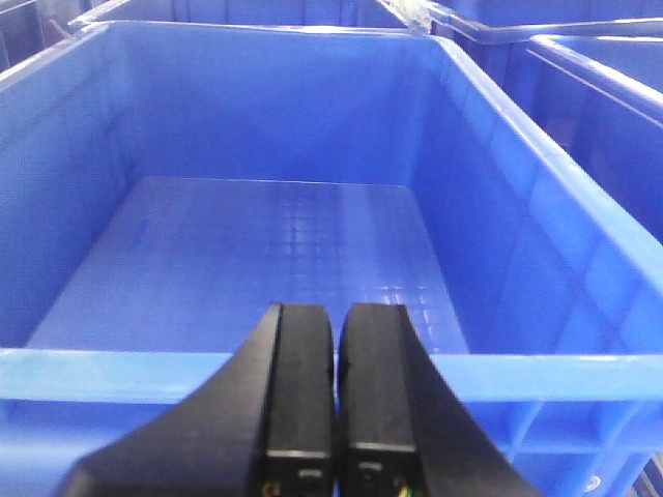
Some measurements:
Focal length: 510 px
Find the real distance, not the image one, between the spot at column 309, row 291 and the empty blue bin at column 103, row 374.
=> Roughly 0.275 metres
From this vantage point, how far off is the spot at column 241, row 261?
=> Roughly 0.429 metres
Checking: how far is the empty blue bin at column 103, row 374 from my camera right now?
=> Roughly 0.131 metres
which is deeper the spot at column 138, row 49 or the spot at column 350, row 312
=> The spot at column 138, row 49
